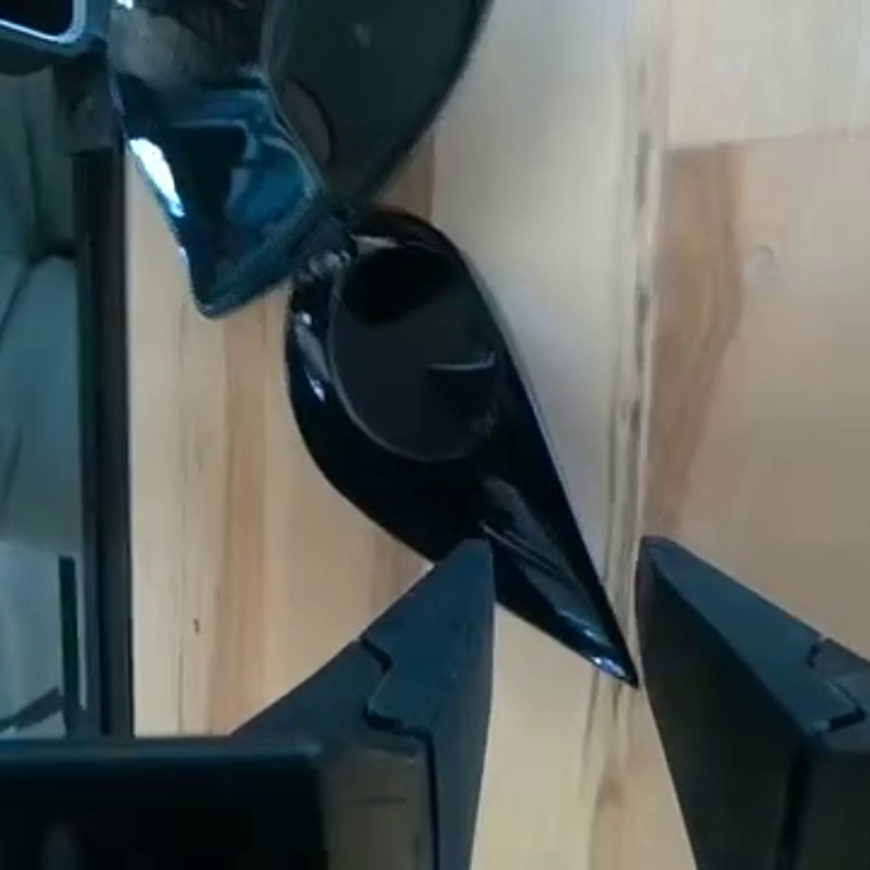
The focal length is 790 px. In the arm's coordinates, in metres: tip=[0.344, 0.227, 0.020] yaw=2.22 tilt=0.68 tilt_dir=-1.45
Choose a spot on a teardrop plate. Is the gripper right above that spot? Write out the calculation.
Teardrop plate: pixel (412, 385)
Where the gripper would land: (644, 548)
Error right in the picture ≈ -0.035 m
Error up in the picture ≈ 0.027 m
Picture right, in the arm's axes = (cos(yaw), sin(yaw)) = (cos(2.22), sin(2.22)) = (-0.605, 0.797)
Picture up, in the arm's axes = (-sin(yaw), cos(yaw)) = (-0.797, -0.605)
Move = error right × picture right + error up × picture up = -0.035 × (-0.605, 0.797) + 0.027 × (-0.797, -0.605) = (0.000, -0.044) m
New position = tip + move = (0.344, 0.227) + (0.000, -0.044) = (0.344, 0.183) m
Distance to move = √(0.000² + (-0.044)²) = 0.044 m
Lined up (within 0.02 m)? 0.044 ≥ 0.02, so no
